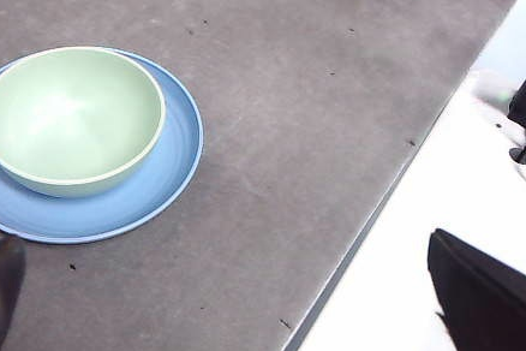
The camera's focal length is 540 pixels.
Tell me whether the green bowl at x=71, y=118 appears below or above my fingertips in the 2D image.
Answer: above
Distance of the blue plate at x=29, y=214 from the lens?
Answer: around 0.417 m
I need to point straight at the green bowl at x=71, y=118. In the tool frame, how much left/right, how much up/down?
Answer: left: 0.141 m, then down: 0.101 m
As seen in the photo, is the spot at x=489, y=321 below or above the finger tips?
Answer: below
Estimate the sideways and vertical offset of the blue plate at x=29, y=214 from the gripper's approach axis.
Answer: left: 0.153 m, then down: 0.145 m
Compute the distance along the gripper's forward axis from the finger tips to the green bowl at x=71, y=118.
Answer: around 0.350 m
